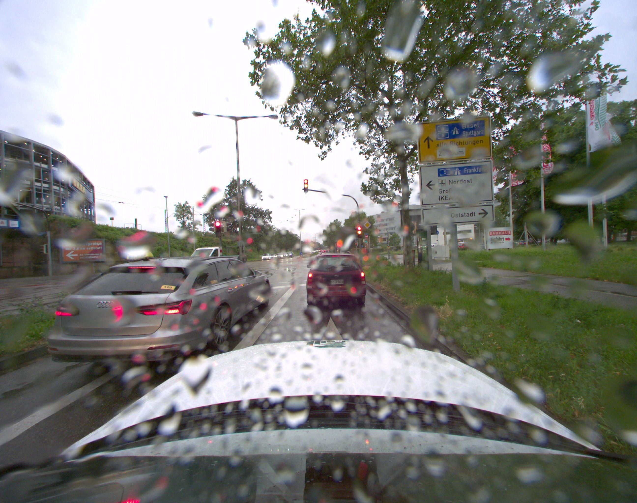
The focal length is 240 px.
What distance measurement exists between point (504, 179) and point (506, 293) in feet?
9.68

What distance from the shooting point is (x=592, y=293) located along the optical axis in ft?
21.0

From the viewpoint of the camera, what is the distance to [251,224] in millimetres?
61763

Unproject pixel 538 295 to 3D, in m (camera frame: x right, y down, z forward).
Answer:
(4.88, 1.01, 5.40)

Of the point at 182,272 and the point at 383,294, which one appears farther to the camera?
the point at 383,294

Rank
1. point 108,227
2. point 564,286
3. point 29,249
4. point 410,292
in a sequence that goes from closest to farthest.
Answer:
1. point 410,292
2. point 564,286
3. point 29,249
4. point 108,227

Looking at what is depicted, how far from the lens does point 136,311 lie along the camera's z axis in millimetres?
2873

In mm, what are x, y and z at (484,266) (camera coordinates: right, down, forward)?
(9572, 977, 14128)

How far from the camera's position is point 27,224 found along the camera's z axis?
27.1m

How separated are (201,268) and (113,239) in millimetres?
37694

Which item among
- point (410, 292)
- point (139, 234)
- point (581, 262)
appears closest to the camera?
point (410, 292)

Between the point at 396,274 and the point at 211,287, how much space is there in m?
8.67

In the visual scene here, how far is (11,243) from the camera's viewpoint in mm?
26327

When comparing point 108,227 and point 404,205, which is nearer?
point 404,205

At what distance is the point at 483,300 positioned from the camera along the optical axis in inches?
220

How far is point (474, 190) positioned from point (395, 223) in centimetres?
227

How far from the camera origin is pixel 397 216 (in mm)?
7154

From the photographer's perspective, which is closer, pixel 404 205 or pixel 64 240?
pixel 404 205

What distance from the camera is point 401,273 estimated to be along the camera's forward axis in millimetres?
10490

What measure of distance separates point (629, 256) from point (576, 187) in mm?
27013

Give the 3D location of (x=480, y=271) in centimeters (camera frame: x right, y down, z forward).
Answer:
(818, 107, 1240)

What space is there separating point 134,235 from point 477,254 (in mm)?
45036

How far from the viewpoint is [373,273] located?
38.6 ft
